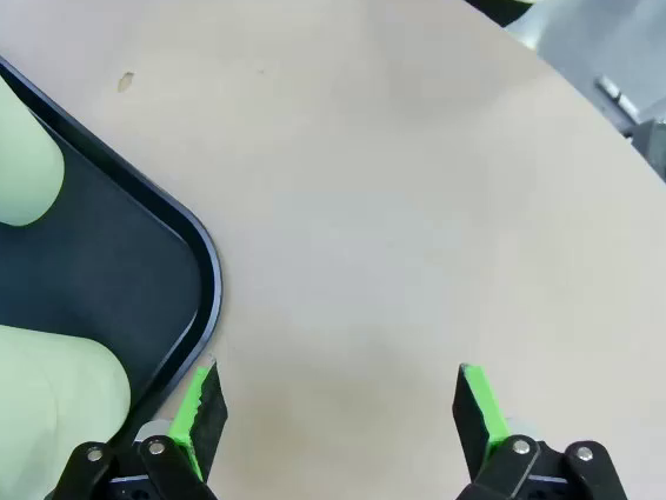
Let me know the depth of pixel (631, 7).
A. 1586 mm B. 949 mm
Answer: A
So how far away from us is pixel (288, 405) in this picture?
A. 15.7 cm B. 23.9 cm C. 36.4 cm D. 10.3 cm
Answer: B
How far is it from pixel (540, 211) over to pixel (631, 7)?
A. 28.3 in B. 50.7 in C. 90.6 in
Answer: C
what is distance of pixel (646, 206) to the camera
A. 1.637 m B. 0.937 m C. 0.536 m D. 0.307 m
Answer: D
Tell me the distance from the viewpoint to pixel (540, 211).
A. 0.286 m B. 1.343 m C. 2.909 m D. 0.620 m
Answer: A
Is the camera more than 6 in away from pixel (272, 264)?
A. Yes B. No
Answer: A
